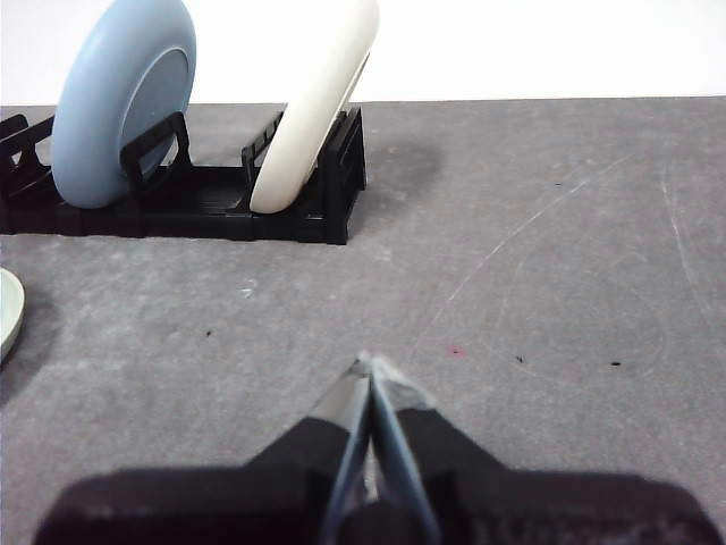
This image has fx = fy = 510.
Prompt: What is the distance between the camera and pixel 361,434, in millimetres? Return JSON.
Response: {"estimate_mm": 106}

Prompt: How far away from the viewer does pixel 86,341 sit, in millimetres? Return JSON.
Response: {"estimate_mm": 334}

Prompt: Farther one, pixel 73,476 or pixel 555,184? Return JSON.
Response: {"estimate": "pixel 555,184"}

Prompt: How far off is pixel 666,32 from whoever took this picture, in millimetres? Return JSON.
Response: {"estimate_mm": 648}

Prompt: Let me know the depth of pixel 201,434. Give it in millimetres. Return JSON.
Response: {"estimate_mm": 267}

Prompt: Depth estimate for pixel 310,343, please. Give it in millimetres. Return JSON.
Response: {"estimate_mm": 322}

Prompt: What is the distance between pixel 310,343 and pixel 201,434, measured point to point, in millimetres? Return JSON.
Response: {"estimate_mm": 84}

